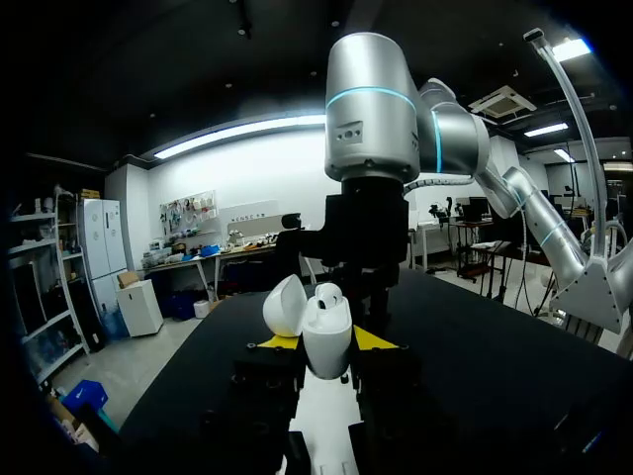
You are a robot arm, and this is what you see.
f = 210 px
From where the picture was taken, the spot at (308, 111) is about 8.0ft away.
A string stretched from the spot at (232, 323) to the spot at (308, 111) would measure 9.5ft.
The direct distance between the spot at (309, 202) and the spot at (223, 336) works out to 9.2ft.
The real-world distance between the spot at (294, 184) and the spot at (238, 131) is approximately 3.9ft.
